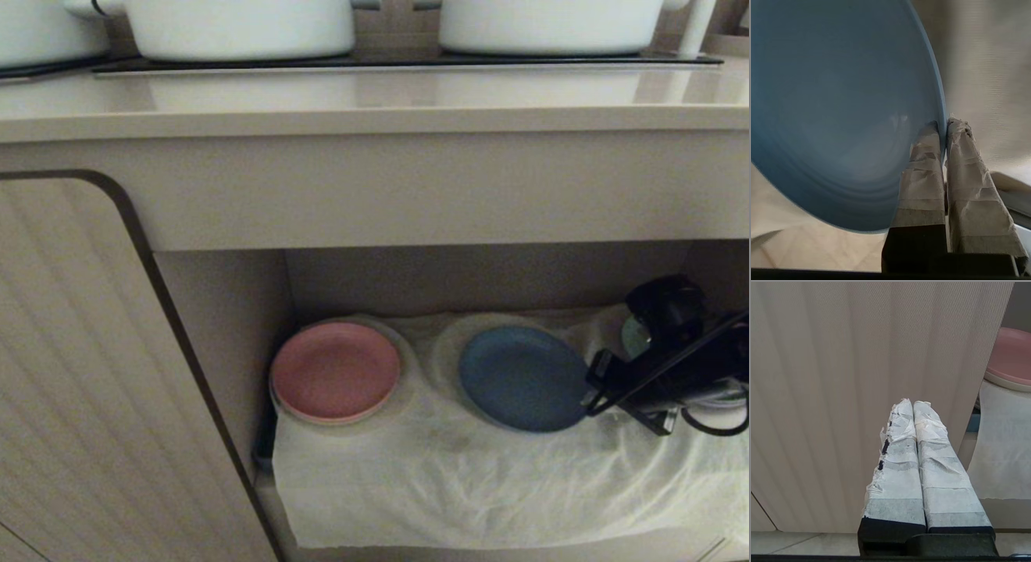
Given the surface at [777, 161] and the surface at [874, 123], the farther one from the lens is the surface at [777, 161].
Given the surface at [965, 16] and the surface at [799, 176], the farther one from the lens is the surface at [799, 176].
The distance between the lens and the surface at [823, 105] is 200 mm.
The estimated depth of the plate at [819, 117] from the camera is 207 mm.
The surface at [763, 85] has a depth from the camera of 211 mm.
Relative to the camera, the surface at [805, 62] sits at a depth of 187 mm.
A straight line from the surface at [799, 176] to the plate at [819, 117] would be 56 mm long.
